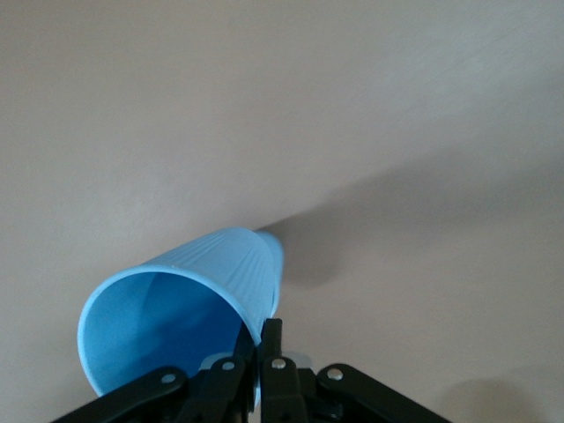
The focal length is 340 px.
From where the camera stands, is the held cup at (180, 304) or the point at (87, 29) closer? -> held cup at (180, 304)
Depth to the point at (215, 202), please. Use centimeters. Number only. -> 39.0
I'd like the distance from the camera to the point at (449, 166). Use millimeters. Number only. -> 343
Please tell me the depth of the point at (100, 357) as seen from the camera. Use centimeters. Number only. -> 14.9
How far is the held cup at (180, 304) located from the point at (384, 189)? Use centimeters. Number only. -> 24.0
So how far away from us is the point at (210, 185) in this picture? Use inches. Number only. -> 15.2
